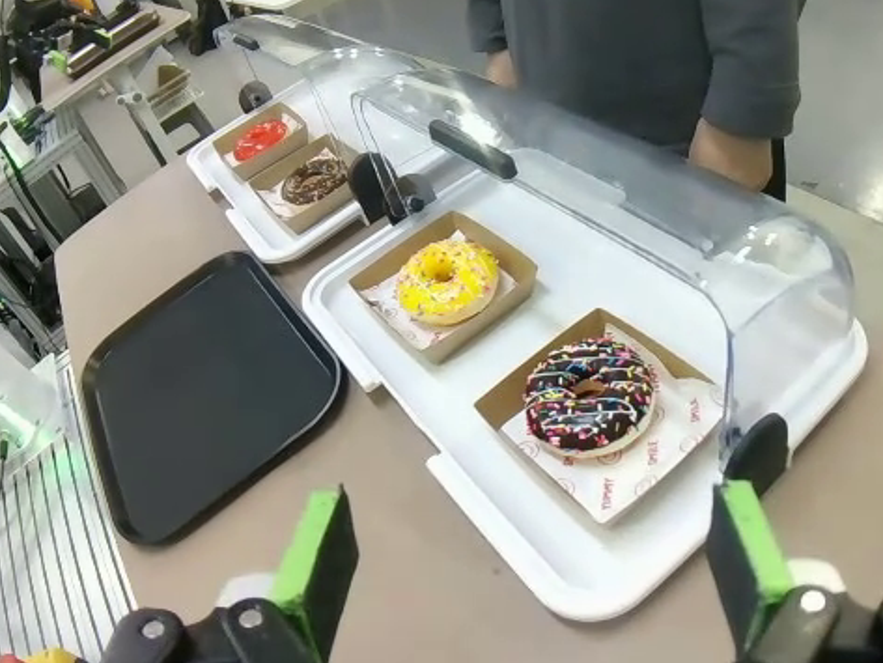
Listing them left to right as the camera sees them, which should I name first, the yellow donut at pixel [448, 279] or the chocolate donut at pixel [588, 394]?
The yellow donut
Does nudging the chocolate donut at pixel [588, 394] on its left side, as the camera sees it, move it closer or farther, relative to the yellow donut at pixel [448, 279]?
Farther
If the image were displayed upside down on a monitor, which of the yellow donut at pixel [448, 279] or the chocolate donut at pixel [588, 394] would a viewer see further down the screen?
The yellow donut
